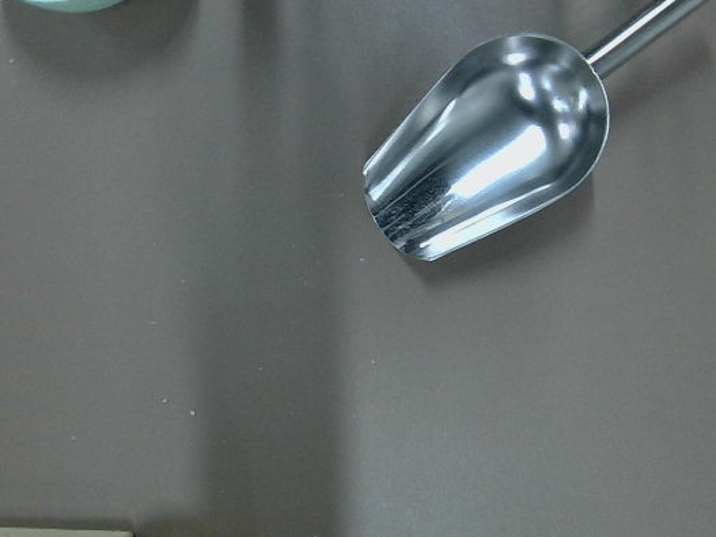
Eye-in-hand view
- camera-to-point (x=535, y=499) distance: 0.37 m.
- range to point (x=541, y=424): 0.37 m.
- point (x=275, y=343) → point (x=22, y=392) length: 0.17 m.
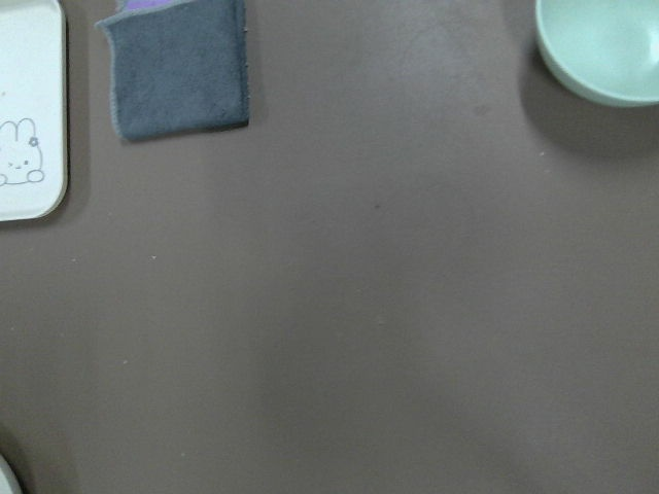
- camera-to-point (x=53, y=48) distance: 0.45 m.
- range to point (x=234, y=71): 0.41 m.
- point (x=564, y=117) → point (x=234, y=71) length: 0.27 m.
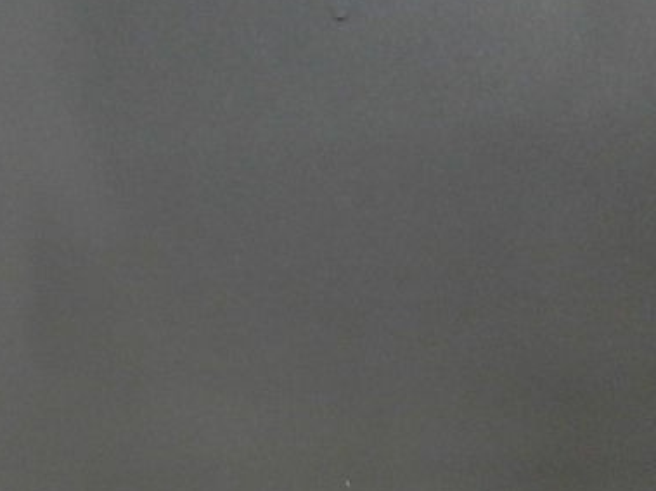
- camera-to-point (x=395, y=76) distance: 0.28 m.
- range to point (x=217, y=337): 0.28 m.
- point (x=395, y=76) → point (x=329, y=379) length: 0.11 m.
